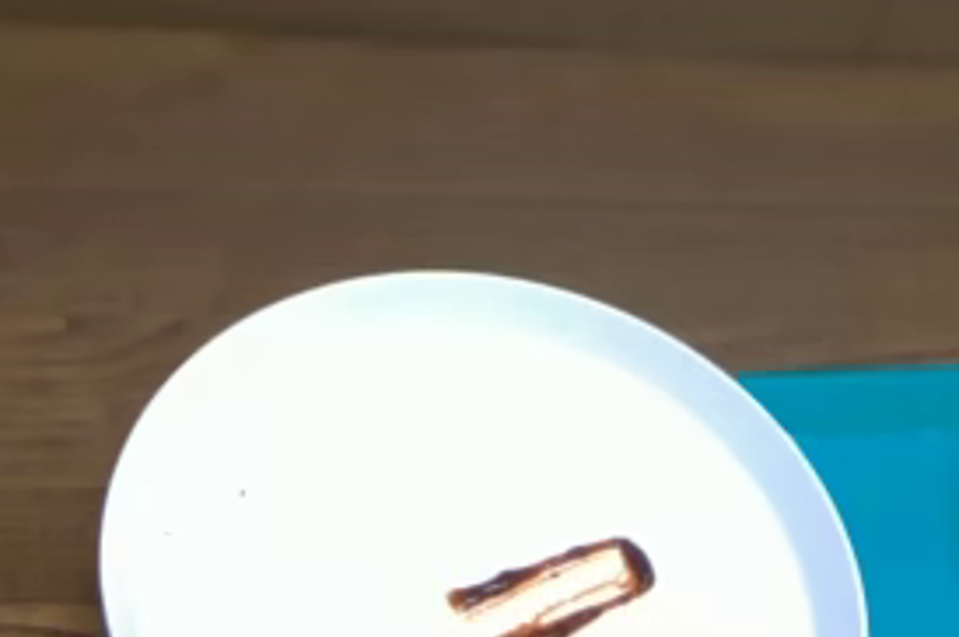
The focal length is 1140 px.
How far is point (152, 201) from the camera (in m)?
0.449
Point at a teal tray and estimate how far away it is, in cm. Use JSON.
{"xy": [901, 432], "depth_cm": 36.2}
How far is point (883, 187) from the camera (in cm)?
51.5
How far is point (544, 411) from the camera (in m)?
0.330
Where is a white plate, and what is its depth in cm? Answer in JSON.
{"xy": [428, 428], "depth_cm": 32.0}
